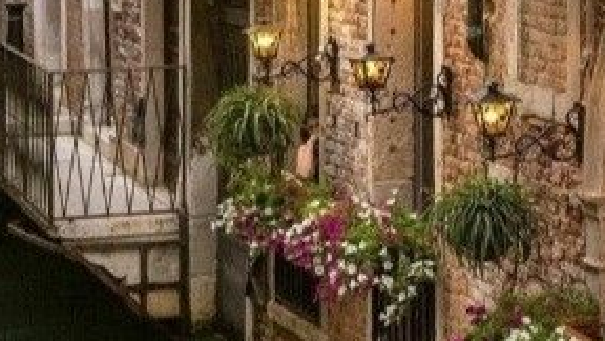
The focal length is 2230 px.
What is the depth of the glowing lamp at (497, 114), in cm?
982.8
